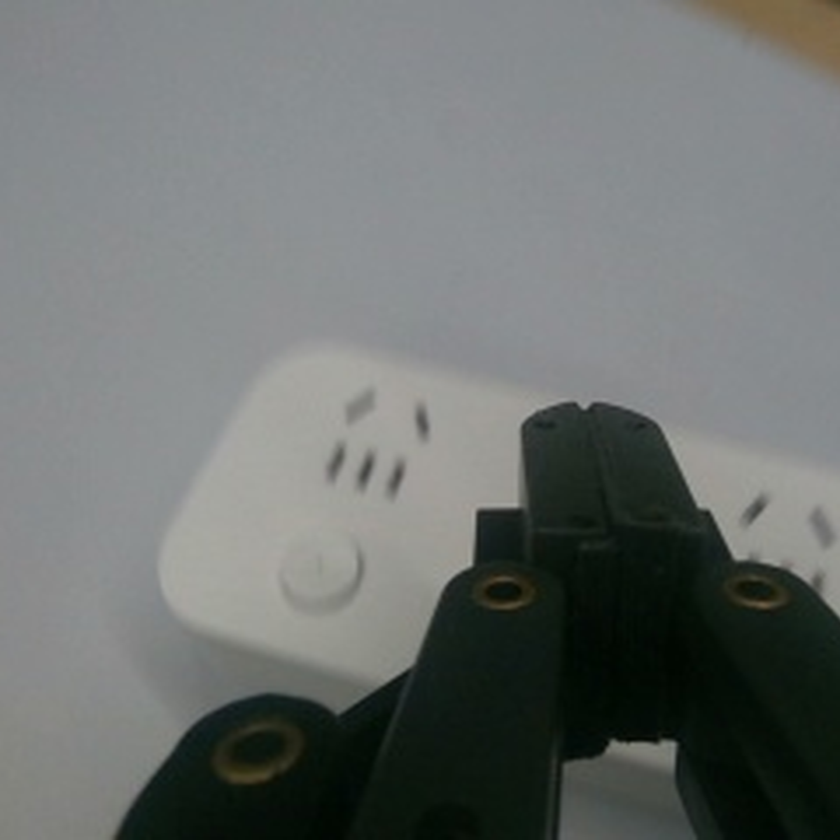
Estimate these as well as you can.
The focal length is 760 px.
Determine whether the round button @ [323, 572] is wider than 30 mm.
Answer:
No
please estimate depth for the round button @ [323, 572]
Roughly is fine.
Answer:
Approximately 13 cm
